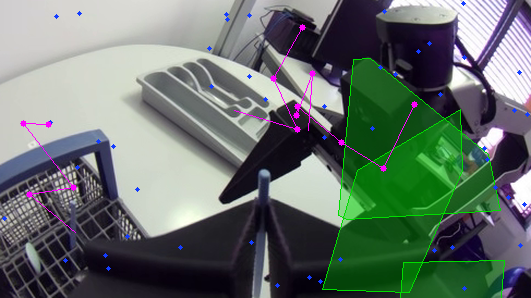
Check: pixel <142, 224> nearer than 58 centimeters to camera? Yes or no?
yes
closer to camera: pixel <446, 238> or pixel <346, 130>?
pixel <346, 130>
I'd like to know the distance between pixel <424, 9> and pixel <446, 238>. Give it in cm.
approx. 180.1 centimeters
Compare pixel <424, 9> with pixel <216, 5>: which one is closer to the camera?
pixel <424, 9>
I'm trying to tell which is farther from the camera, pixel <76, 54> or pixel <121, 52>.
pixel <121, 52>
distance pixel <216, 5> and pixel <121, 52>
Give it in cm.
approx. 60.0 centimeters
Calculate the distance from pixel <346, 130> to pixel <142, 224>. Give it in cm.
approx. 32.1 centimeters
